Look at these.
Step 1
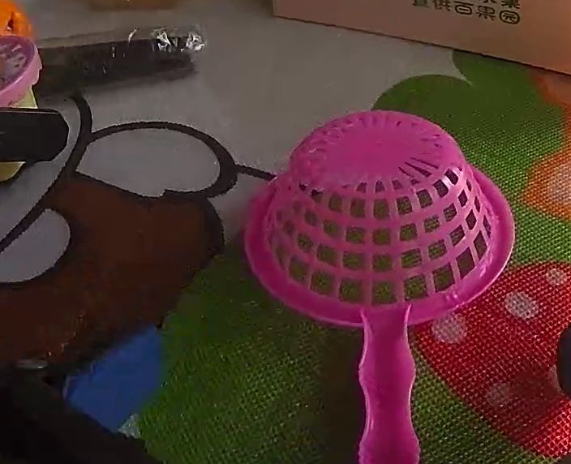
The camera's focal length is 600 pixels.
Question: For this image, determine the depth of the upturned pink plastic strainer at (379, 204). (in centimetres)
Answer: 14.3 centimeters

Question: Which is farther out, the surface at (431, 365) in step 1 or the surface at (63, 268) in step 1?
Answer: the surface at (63, 268) in step 1

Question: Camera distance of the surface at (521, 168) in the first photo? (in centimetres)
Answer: 20.2 centimeters

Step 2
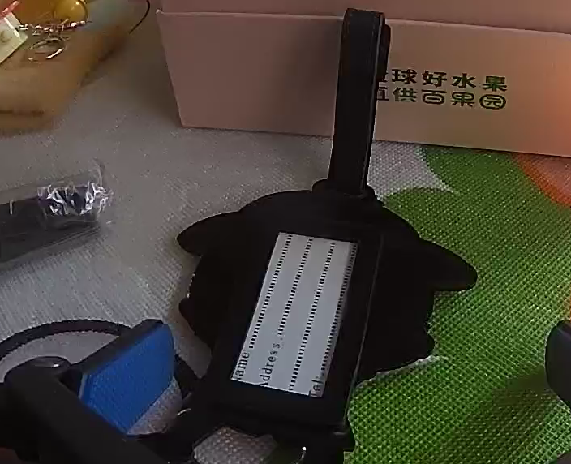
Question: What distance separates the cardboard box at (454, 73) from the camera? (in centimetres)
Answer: 19.0 centimeters

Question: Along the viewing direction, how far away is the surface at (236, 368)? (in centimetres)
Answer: 15.6 centimeters

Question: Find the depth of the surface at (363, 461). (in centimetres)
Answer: 13.9 centimeters

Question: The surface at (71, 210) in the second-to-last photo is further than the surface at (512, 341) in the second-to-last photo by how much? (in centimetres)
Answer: 5.7 centimeters

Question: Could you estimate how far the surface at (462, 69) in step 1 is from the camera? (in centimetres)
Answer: 24.7 centimeters

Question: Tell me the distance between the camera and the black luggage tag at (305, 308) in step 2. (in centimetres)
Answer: 16.6 centimeters

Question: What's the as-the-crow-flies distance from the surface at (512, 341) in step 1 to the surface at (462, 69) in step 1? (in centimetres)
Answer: 13.7 centimeters

